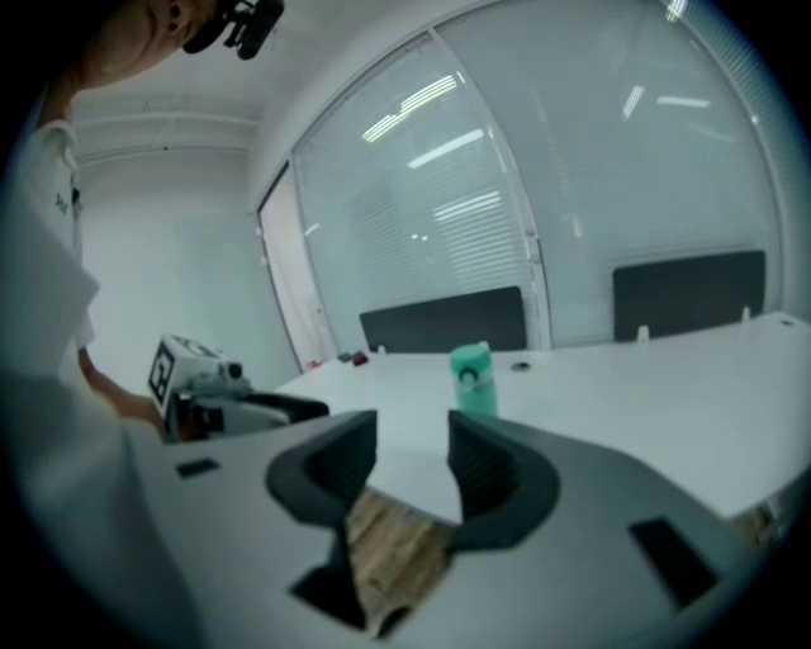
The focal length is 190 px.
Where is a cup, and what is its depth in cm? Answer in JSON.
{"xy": [473, 377], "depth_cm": 22.4}
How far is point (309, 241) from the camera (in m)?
1.19
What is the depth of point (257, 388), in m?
1.57
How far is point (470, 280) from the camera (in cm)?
69.5
